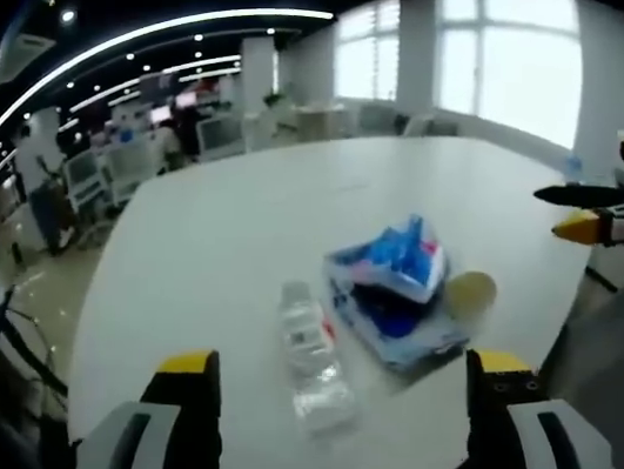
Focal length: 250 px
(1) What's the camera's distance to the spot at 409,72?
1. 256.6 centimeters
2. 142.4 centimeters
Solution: 1.
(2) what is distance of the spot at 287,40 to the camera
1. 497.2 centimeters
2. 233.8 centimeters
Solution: 1.
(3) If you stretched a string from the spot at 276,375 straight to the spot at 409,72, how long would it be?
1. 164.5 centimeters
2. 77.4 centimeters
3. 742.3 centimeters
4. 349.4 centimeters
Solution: 4.
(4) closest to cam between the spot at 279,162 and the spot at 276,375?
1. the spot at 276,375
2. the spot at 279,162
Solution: 1.
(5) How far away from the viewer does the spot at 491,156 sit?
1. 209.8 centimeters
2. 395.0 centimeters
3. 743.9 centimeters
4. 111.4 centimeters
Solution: 4.
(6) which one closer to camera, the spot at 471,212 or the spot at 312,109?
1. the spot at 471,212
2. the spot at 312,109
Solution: 1.
